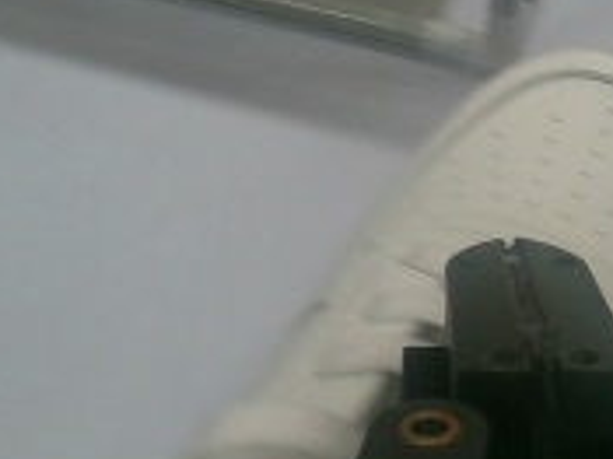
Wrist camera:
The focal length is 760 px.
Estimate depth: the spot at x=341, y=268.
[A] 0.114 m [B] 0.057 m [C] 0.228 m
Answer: [C] 0.228 m
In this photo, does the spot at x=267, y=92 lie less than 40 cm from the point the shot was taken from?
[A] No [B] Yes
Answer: [B] Yes
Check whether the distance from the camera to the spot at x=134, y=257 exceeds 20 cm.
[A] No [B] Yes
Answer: [B] Yes
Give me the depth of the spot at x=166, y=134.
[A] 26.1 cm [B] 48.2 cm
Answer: [A] 26.1 cm
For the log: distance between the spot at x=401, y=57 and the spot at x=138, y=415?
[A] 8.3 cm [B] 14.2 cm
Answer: [B] 14.2 cm
